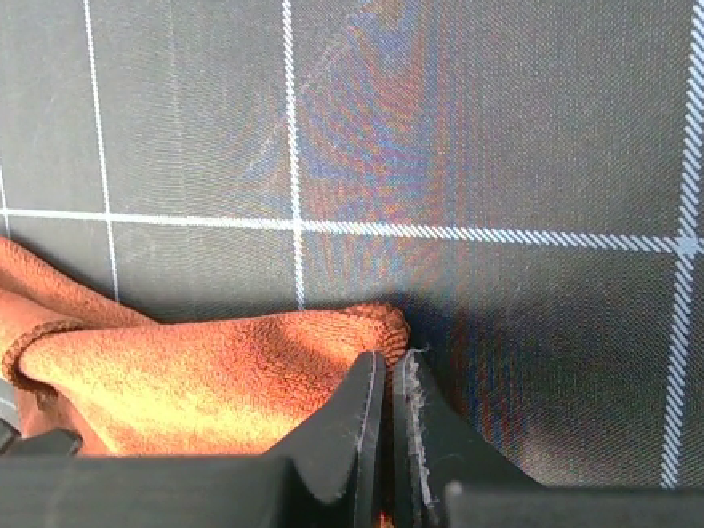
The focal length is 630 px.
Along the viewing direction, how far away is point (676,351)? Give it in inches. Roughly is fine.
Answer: 5in
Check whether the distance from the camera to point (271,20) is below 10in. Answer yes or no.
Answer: Yes
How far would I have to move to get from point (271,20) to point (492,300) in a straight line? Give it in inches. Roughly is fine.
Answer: 4in
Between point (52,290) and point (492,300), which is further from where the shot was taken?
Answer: Point (52,290)
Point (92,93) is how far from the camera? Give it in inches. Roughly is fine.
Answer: 10in
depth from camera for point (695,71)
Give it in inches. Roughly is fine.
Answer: 4in
